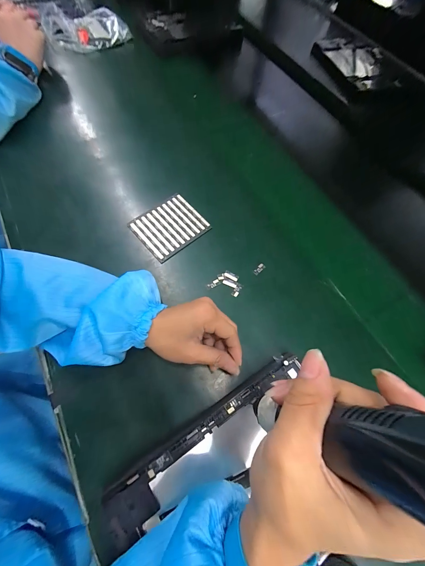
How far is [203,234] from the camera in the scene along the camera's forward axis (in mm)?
354

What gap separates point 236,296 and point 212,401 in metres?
0.137

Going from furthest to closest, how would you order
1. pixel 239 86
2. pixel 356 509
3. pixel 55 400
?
1. pixel 239 86
2. pixel 55 400
3. pixel 356 509

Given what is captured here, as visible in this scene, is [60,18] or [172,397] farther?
[60,18]

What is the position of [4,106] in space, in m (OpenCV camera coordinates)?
(-0.344, -0.293, 0.383)

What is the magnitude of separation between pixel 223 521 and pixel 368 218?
2.780ft

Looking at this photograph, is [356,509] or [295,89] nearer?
[356,509]

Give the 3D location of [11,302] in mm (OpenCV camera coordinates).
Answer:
(-215, 21, 247)

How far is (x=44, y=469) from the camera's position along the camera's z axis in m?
0.242

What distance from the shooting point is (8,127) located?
0.406 meters

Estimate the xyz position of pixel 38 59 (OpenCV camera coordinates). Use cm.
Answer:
(-36.2, -46.4, 48.1)

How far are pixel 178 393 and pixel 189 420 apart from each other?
32 mm

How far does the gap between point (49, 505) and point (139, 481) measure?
4.63 inches

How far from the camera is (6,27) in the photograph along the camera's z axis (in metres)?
0.446

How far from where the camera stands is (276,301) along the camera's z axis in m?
0.352

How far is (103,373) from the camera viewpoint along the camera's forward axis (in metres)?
0.281

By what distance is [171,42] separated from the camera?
0.560 metres

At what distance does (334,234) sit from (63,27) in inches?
29.85

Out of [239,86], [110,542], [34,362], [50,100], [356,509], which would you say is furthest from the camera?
[239,86]

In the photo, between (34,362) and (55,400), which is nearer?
(55,400)

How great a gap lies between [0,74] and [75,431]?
1.863 ft

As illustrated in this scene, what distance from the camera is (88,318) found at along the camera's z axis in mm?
239

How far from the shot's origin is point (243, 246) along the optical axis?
0.353 m
